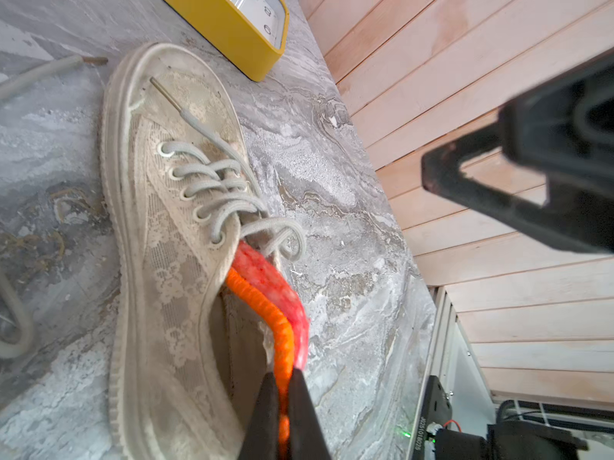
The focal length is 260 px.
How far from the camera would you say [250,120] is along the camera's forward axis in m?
0.265

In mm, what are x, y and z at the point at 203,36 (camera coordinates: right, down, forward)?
(-100, -174, 242)

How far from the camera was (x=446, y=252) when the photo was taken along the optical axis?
0.559 meters

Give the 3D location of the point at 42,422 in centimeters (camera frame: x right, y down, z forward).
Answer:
(-12.4, 8.4, 10.7)

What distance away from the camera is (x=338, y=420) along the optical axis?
0.817 ft

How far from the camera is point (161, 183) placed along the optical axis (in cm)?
12.6

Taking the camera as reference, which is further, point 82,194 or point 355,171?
point 355,171

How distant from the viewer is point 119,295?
0.142 m

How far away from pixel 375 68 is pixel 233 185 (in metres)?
0.445

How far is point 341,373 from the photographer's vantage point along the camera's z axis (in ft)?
0.888

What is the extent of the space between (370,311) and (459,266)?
315 mm

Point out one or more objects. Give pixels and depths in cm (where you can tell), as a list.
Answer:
- laces (215, 179)
- beige sneaker (167, 238): 11.3 cm
- red insole (263, 286): 10.3 cm

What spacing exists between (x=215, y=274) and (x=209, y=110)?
0.409ft

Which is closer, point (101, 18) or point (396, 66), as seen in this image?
point (101, 18)

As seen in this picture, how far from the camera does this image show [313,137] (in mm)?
350

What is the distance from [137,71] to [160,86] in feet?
0.043

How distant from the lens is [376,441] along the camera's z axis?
284mm
